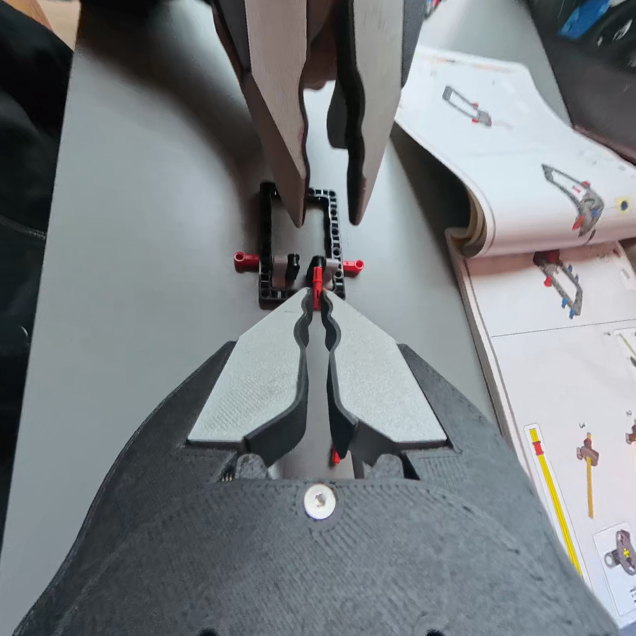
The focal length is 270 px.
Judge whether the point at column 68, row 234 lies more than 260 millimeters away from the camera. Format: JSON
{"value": false}
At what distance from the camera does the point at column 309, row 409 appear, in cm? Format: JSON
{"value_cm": 15.8}
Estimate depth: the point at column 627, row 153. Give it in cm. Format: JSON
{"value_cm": 26.2}
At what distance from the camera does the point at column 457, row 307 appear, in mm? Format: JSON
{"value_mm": 203}
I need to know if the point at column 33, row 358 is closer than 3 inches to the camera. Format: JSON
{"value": false}
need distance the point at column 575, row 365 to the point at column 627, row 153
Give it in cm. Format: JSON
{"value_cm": 23.1}
